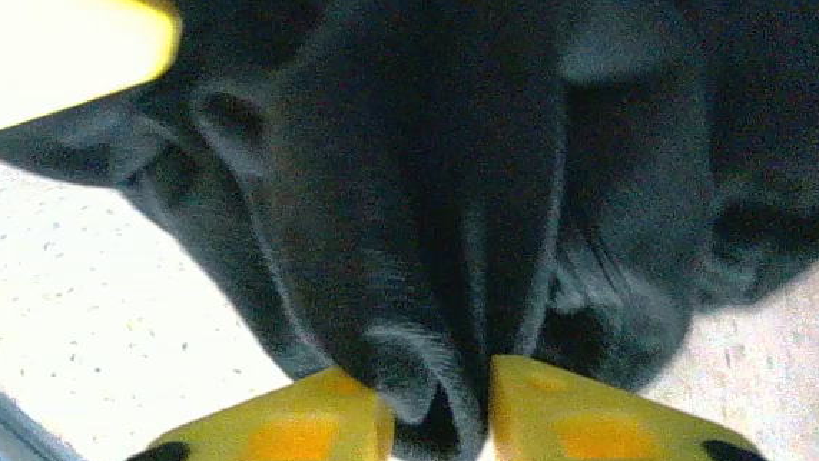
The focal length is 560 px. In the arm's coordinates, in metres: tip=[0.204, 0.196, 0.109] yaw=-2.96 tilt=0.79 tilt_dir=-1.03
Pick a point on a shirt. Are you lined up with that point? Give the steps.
Shirt: pixel (431, 385)
Going straight down, the gripper lands at: (441, 384)
Error right in the picture: about 0.003 m
Error up in the picture: about 0.000 m
Picture right, in the arm's axes = (cos(yaw), sin(yaw)) = (cos(-2.96), sin(-2.96)) = (-0.984, -0.181)
Picture up, in the arm's axes = (-sin(yaw), cos(yaw)) = (0.181, -0.984)
Move = error right * picture right + error up * picture up = 0.003 * (-0.984, -0.181) + 0.000 * (0.181, -0.984) = (-0.003, -0.001) m
Target = tip + move = (0.204, 0.196) + (-0.003, -0.001) = (0.201, 0.195) m
Length of the move = sqrt((-0.003)^2 + (-0.001)^2) = 0.003 m
Lined up (within 0.02 m)? 0.003 < 0.02, so yes
